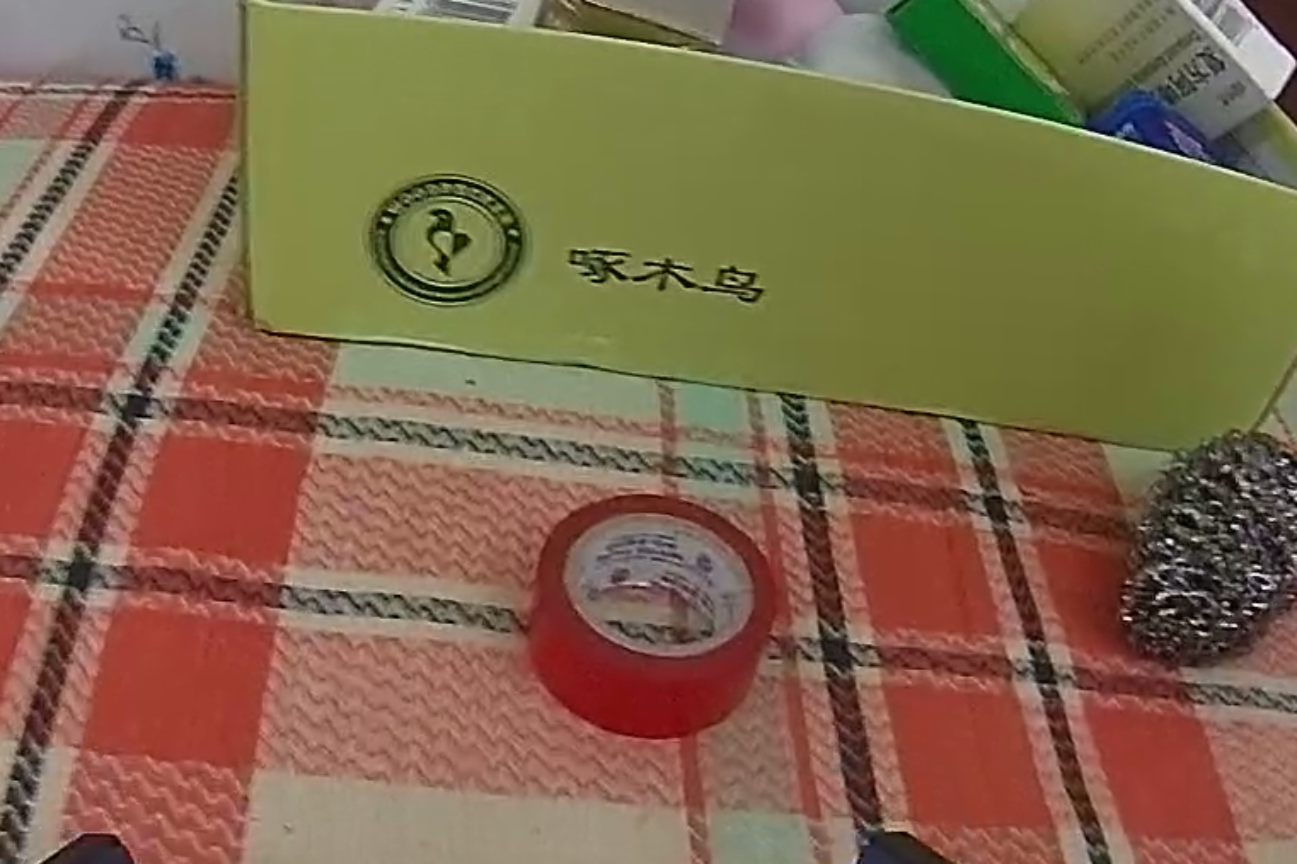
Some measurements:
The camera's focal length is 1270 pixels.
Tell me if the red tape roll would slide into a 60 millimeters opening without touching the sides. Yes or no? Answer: Yes
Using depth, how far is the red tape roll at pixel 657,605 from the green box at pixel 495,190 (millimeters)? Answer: Around 101 millimeters.
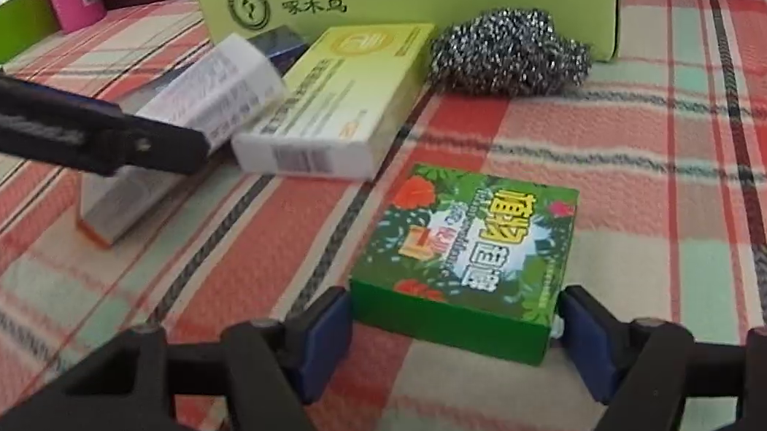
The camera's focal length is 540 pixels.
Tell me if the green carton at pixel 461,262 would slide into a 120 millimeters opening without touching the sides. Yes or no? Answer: Yes
